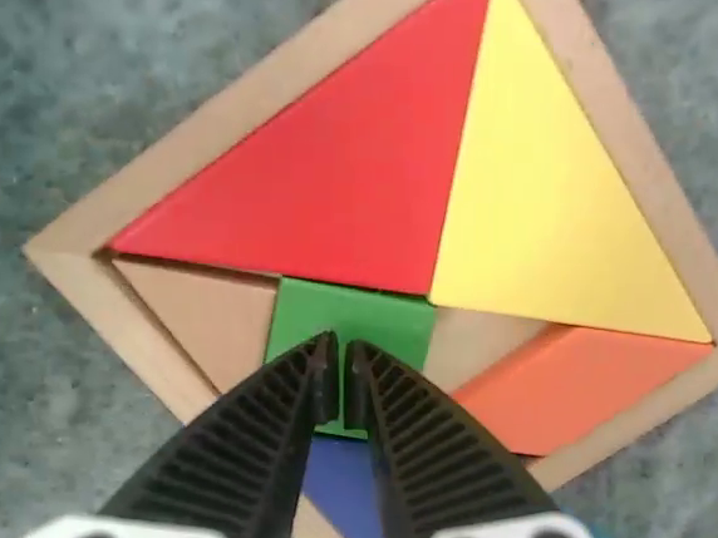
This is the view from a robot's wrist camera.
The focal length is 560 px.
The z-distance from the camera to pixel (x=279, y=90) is 4.4 in.
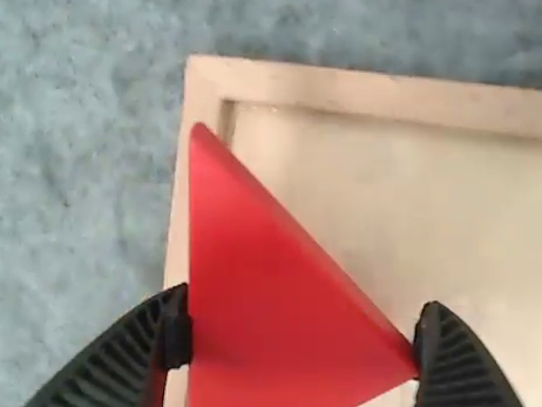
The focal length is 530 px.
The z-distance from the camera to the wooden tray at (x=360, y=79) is 4.9 in.
